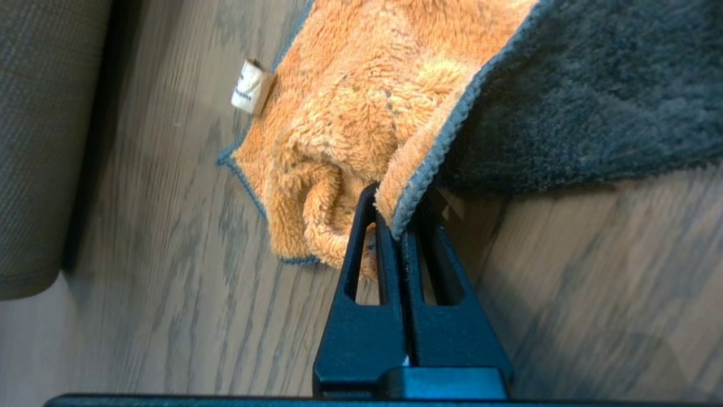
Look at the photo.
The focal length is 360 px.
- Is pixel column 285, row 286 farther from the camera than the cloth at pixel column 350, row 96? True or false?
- True
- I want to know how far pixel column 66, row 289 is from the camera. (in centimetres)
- 40.2 cm
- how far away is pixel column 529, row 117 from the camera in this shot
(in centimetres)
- 11.0 cm
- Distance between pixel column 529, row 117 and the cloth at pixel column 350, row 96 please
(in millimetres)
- 65 mm
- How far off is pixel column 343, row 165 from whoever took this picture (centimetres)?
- 14.8 cm
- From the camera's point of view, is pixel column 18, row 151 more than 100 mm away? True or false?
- True
